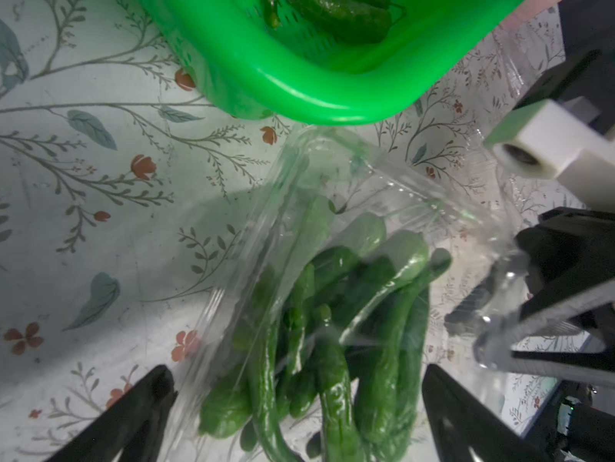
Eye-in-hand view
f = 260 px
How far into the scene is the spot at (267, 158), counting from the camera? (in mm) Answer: 170 mm
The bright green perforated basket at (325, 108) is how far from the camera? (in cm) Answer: 7.8 cm
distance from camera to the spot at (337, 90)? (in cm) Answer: 8.0 cm
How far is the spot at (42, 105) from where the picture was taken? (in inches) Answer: 4.4 in
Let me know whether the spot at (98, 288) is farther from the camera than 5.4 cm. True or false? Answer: true
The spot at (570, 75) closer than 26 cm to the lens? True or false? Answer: true
